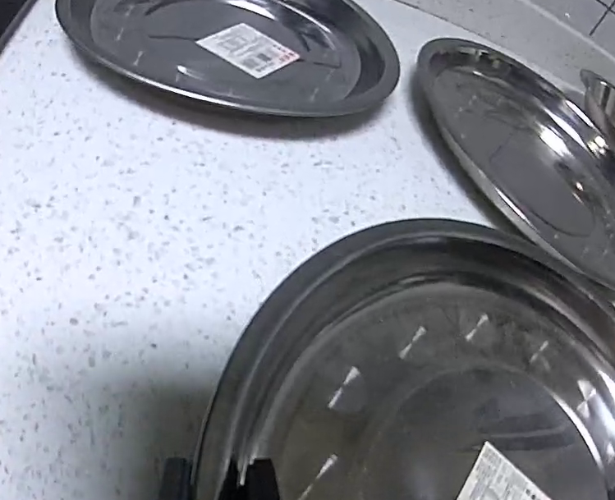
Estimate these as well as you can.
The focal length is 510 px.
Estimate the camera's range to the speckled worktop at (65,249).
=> 142 mm
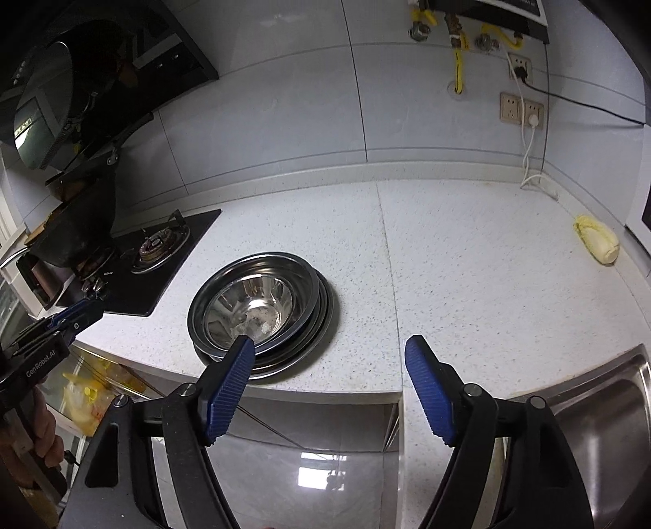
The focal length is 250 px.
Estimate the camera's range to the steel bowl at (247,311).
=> 317 mm
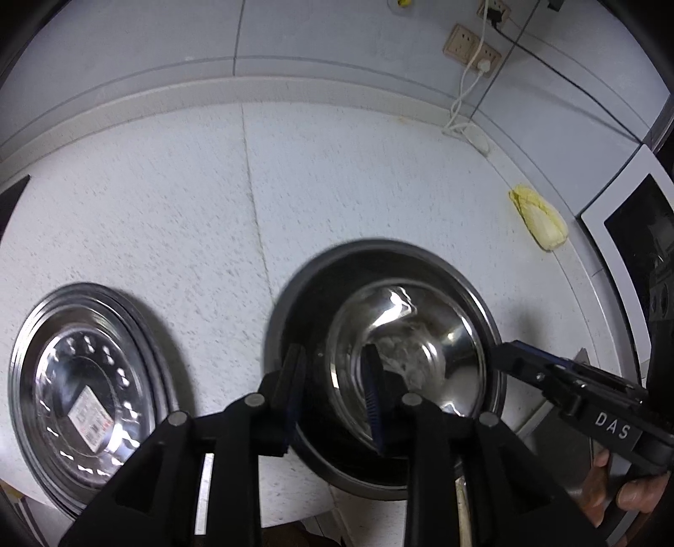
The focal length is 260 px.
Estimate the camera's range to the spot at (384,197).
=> 311 mm
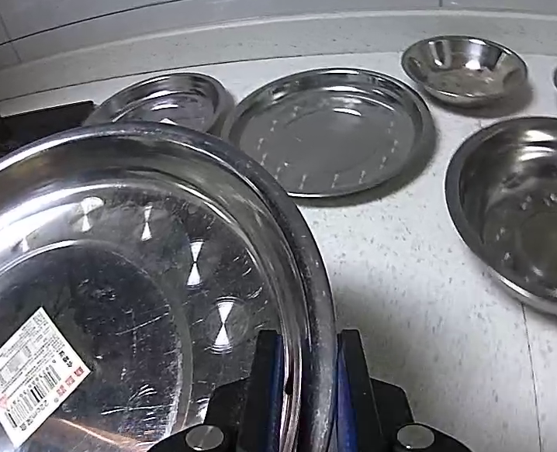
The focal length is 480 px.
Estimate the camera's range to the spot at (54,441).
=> 129 mm
